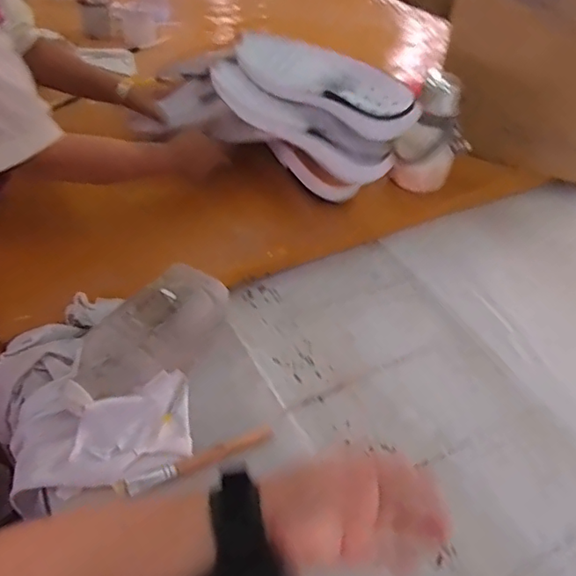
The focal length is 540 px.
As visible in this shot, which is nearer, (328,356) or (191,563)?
(191,563)

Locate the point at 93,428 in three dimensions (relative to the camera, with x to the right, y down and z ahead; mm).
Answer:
(-207, 149, 576)

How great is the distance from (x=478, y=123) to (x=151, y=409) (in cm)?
72.7

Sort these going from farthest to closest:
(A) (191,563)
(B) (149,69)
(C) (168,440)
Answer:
(B) (149,69), (C) (168,440), (A) (191,563)

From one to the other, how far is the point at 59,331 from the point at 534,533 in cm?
57.5

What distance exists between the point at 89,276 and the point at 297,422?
1.192 feet

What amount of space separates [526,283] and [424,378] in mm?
302

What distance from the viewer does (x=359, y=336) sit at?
73.2 centimetres

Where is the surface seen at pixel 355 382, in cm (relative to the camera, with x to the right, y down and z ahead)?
(8.5, 11.9, 68.5)

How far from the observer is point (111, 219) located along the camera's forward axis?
783mm

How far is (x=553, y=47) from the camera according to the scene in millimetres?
834

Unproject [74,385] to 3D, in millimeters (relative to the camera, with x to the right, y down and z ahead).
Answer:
(-221, 100, 558)

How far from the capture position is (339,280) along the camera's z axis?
0.81m

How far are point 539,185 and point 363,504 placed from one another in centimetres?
77.1

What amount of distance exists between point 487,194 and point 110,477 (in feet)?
2.64

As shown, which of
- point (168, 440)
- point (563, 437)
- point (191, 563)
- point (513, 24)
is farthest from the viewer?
point (513, 24)

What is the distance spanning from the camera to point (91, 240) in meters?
0.77

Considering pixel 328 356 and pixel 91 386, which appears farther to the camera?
pixel 328 356

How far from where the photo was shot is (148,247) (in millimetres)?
784

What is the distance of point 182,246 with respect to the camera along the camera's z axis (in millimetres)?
787

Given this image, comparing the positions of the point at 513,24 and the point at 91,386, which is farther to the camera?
the point at 513,24

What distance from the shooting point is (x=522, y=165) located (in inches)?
37.79

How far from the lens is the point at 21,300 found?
0.72 m
